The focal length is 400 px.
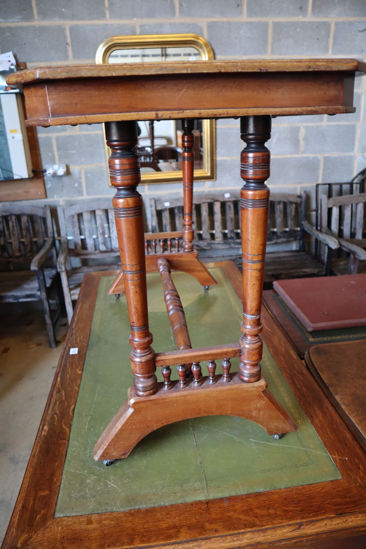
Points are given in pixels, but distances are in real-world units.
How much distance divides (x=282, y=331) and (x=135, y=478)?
927 millimetres

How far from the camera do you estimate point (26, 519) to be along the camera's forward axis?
93cm

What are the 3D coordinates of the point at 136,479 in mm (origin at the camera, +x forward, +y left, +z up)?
(1044, 122, -536)

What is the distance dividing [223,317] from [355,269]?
4.97ft

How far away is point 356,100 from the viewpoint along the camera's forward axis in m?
3.47

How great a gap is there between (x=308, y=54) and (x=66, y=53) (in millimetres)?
1954

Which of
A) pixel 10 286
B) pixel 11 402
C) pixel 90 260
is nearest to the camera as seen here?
pixel 11 402

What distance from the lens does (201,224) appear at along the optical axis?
3547 millimetres

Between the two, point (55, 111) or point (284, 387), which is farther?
point (284, 387)

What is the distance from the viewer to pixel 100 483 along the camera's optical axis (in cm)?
104

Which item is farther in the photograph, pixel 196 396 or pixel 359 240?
pixel 359 240

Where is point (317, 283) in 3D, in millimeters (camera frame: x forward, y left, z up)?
(2162, -730, -50)

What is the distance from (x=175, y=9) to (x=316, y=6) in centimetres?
115

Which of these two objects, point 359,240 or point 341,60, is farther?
point 359,240

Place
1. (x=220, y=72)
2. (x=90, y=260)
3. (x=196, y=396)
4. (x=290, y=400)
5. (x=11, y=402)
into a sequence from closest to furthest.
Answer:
(x=220, y=72) → (x=196, y=396) → (x=290, y=400) → (x=11, y=402) → (x=90, y=260)

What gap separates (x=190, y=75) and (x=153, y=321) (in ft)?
4.14

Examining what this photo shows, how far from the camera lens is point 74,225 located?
337 cm

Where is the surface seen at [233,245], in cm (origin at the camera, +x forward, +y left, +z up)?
(349, -44, 26)

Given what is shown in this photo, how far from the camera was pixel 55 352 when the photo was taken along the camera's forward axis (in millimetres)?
3008

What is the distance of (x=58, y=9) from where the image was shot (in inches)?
118

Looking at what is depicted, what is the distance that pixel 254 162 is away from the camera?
3.18ft

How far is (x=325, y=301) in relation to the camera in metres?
1.95

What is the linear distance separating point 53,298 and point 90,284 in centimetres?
137
